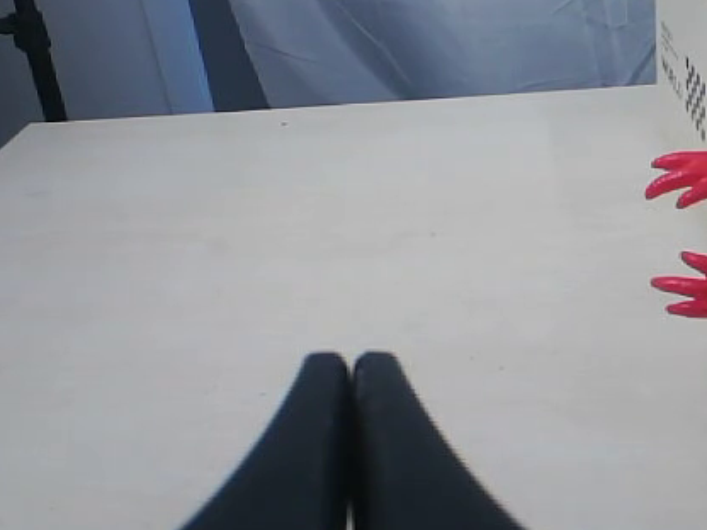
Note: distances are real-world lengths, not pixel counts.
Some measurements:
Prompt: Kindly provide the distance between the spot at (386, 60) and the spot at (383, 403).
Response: I get 793 mm.

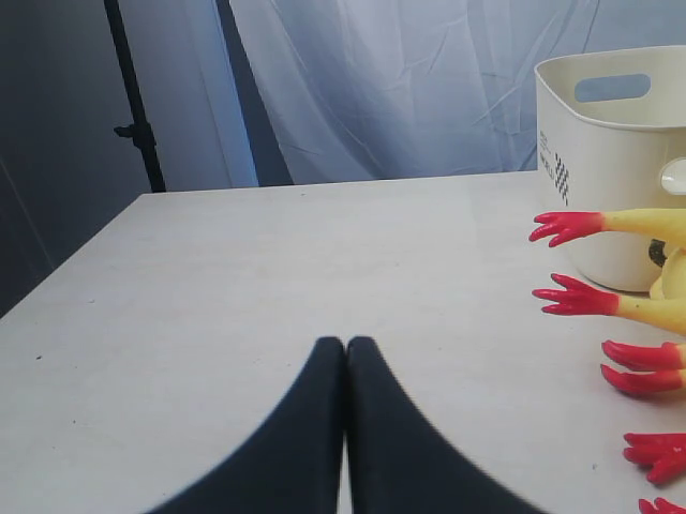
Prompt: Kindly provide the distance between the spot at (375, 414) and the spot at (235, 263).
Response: I get 467 mm.

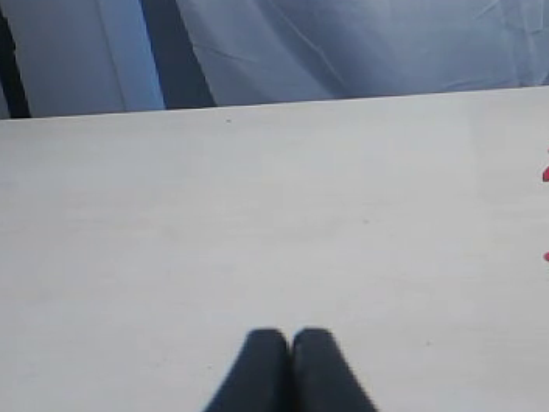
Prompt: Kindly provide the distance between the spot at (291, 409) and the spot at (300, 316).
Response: I get 334 mm.

